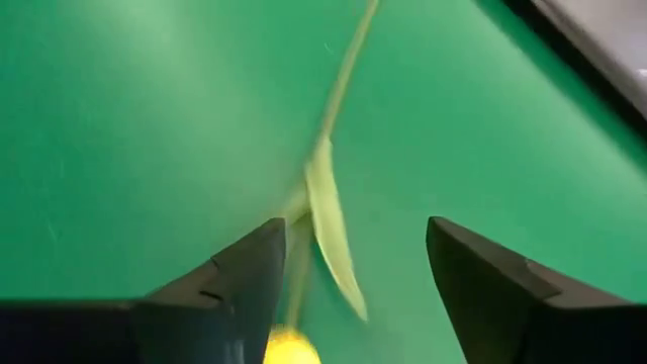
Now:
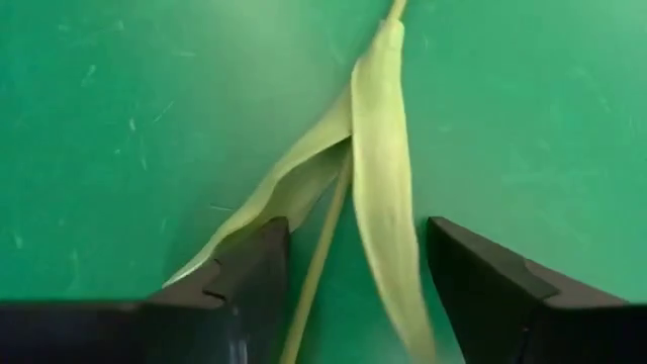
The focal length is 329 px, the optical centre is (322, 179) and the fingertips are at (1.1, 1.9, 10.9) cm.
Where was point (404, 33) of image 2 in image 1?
[333, 145]
